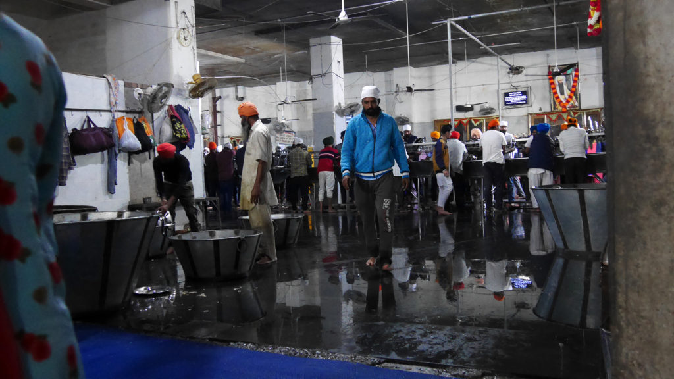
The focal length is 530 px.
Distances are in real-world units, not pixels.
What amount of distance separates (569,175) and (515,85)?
13.0 m

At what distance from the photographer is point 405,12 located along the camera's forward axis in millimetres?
14945

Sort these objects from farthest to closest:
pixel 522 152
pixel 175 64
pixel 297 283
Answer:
pixel 522 152
pixel 175 64
pixel 297 283

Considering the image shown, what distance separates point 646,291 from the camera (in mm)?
1854

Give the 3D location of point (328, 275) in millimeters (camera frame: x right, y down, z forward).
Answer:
(-82, 852, 5223)

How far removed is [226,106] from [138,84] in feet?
56.3

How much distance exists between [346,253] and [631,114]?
4.80 meters

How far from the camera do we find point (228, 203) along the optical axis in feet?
42.3

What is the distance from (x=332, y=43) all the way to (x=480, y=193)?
7.05 metres

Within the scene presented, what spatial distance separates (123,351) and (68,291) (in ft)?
3.42

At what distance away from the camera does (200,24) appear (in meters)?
14.6

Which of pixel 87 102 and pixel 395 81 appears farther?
pixel 395 81

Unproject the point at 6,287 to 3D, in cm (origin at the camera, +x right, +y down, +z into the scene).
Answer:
(-59, 17, 94)

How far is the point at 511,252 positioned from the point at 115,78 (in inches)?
269

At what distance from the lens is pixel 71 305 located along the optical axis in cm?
387

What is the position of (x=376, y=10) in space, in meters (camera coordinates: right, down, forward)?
(1.08, -4.94, 14.54)

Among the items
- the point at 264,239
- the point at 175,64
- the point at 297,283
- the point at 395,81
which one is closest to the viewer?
the point at 297,283

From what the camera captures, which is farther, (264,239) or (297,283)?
(264,239)

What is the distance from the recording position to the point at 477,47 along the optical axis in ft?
64.8

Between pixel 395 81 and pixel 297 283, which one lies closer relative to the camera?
pixel 297 283

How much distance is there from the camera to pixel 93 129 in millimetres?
8062

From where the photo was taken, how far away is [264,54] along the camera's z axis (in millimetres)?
19188

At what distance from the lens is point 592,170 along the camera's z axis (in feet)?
32.7
